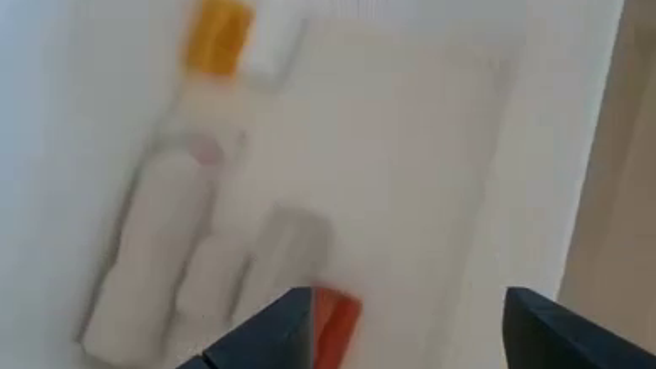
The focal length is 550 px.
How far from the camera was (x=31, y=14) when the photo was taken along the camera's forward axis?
0.989ft

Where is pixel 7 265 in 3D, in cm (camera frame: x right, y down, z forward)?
(-19.1, 4.9, 32.7)

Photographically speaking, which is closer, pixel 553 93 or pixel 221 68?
pixel 553 93

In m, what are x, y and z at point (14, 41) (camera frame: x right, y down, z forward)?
(-0.165, -0.075, 0.294)

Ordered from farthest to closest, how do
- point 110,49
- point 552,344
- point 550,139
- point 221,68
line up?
point 221,68 → point 110,49 → point 550,139 → point 552,344

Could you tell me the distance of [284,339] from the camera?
80 mm

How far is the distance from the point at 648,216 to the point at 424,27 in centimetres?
23.9

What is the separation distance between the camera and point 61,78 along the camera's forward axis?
338 millimetres

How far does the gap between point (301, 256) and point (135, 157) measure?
0.503ft

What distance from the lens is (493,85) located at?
0.463 metres

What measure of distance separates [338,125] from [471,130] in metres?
0.111

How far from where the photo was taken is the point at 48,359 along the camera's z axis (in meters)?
0.378

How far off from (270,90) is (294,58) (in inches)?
1.39

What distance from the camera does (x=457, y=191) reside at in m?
0.444

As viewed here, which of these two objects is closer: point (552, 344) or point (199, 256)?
point (552, 344)

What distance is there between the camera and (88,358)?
396 mm

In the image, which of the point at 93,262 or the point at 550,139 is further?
the point at 93,262

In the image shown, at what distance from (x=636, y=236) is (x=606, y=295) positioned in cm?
5.5

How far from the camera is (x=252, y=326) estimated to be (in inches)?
3.38

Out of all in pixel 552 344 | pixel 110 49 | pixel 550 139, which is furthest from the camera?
pixel 110 49

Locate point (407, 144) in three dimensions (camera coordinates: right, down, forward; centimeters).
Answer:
(6.6, -3.3, 45.5)

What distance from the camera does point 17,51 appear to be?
0.978 ft

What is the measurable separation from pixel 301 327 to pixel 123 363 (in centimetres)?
34.9
